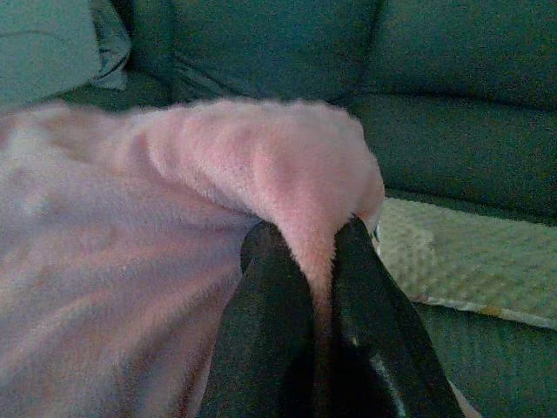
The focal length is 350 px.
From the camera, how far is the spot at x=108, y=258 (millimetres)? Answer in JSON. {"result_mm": 100}
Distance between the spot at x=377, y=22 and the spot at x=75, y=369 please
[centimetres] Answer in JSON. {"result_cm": 89.0}
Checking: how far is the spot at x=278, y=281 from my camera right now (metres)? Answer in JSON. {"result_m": 0.063}
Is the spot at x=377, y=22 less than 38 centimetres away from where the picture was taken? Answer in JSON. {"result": false}
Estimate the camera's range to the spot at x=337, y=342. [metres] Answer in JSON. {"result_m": 0.061}
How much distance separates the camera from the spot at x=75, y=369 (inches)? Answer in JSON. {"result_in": 3.0}
